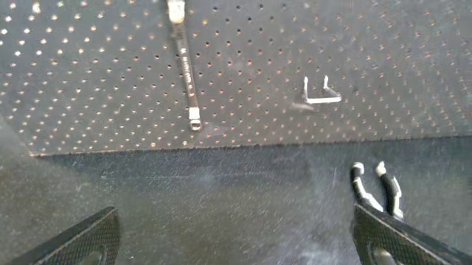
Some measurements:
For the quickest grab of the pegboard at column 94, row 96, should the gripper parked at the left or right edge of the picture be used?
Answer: left
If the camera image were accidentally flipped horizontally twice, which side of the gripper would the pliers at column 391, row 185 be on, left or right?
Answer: right
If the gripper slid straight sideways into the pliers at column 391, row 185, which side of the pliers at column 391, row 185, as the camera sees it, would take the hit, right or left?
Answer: left
